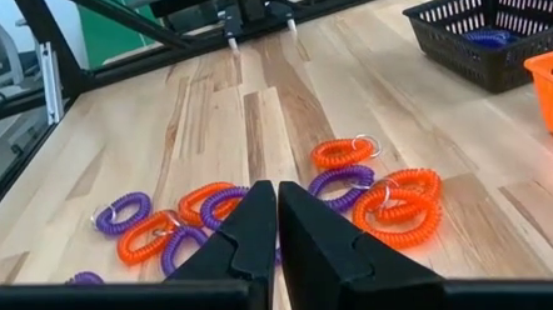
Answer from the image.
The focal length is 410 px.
### In a mirrored copy of this image, which would be further right, the purple spring keychain at x=183, y=233 or the orange spring keychain at x=339, y=153?
The purple spring keychain.

### Is the orange spring keychain at x=339, y=153's center x pixel coordinate greater than the purple spring keychain at x=183, y=233's?
Yes.

